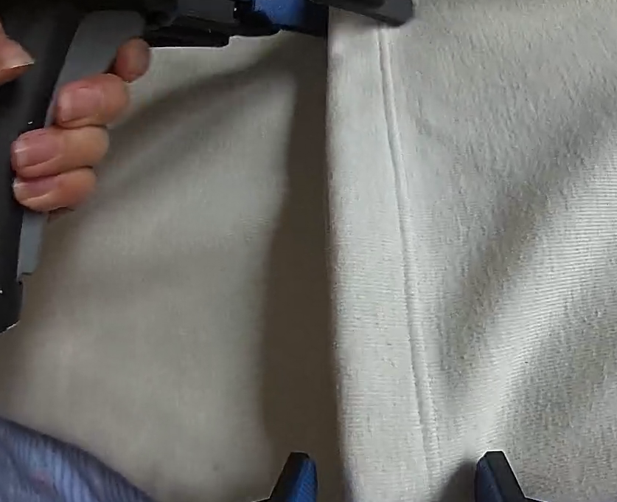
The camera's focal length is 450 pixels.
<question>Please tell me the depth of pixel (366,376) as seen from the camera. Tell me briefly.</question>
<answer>The z-distance from the camera to pixel (366,376) is 128 mm.</answer>
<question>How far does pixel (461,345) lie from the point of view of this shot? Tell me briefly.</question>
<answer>In camera coordinates, pixel (461,345) has a depth of 127 mm.</answer>
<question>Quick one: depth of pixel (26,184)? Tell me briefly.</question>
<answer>Pixel (26,184) appears at a camera distance of 128 mm.</answer>
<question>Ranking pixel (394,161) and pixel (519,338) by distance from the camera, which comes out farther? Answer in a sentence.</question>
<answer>Between pixel (394,161) and pixel (519,338), the more distant from the lens is pixel (394,161).</answer>
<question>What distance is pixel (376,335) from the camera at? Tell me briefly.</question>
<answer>The depth at pixel (376,335) is 133 mm.</answer>
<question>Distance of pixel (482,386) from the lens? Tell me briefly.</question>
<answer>The depth of pixel (482,386) is 121 mm.</answer>
